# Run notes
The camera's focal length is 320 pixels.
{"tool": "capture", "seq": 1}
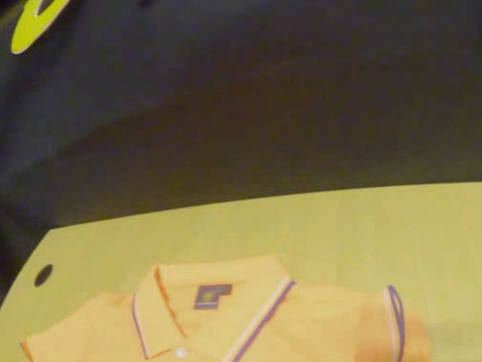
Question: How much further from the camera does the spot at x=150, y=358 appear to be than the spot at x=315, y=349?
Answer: 44 millimeters

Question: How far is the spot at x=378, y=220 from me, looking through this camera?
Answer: 315 millimeters

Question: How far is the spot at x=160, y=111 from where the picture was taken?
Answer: 386 millimeters

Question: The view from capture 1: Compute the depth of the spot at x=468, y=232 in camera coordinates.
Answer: 246 millimeters

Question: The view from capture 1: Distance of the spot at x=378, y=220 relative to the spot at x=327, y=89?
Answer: 177 millimeters

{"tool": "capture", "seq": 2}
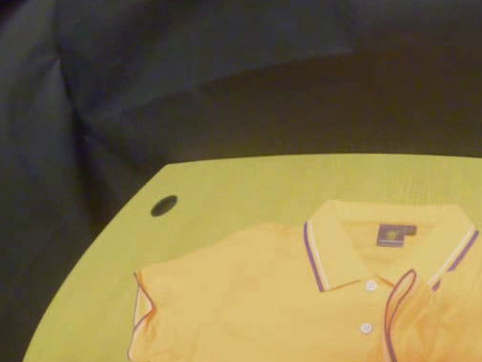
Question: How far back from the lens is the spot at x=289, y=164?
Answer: 506 millimeters

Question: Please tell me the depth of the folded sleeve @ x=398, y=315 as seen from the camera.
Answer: 187 millimeters

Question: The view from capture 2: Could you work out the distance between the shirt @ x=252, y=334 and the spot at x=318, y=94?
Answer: 352 millimeters

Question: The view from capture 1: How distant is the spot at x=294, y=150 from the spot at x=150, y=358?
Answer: 300 millimeters

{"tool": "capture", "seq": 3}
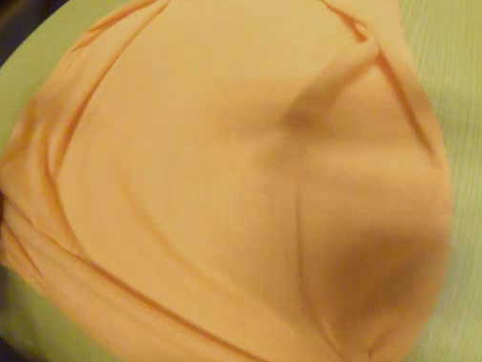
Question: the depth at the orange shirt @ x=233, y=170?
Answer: 146 millimeters

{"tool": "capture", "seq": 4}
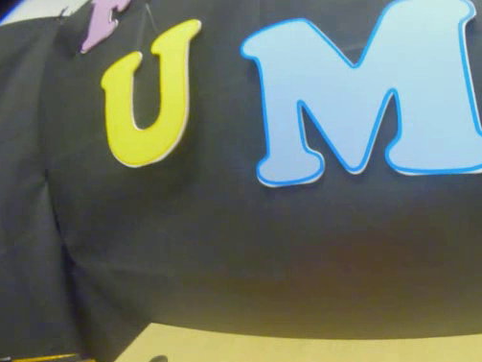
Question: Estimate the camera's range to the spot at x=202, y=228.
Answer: 583 millimeters

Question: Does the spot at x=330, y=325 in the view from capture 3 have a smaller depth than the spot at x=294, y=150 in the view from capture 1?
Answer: yes

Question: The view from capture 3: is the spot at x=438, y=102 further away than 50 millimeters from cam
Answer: yes

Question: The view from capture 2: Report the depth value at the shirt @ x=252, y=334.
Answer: 241 millimeters

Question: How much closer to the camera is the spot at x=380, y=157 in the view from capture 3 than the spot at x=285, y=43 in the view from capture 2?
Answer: 261 millimeters

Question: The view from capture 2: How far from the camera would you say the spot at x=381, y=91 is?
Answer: 359 millimeters

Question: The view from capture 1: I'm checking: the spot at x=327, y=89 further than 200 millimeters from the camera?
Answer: yes

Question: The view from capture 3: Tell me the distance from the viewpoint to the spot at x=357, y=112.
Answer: 136 millimeters

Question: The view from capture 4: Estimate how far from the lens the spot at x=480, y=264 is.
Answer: 342 millimeters

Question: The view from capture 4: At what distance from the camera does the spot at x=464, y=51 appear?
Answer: 307 millimeters

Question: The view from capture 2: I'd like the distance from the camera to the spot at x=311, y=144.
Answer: 490 millimeters

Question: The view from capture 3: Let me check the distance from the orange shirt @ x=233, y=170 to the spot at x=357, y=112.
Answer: 65 millimeters

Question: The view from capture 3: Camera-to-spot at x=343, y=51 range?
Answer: 149 millimeters

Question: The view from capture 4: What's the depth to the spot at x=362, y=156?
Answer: 403 millimeters

